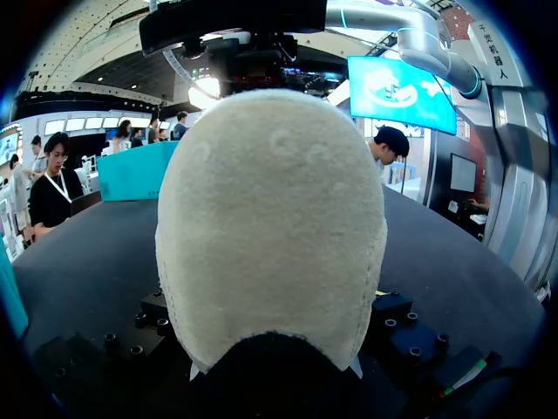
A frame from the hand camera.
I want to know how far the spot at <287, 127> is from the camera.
4.2 cm.
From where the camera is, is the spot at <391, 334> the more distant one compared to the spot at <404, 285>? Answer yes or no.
No.
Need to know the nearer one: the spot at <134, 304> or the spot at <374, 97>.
The spot at <134, 304>.
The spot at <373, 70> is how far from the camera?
110.8 cm.
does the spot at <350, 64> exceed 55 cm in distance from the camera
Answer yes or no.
Yes.
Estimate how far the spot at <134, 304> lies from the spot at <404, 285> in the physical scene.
24.5 cm.
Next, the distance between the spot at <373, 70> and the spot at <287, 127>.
186.4 cm.
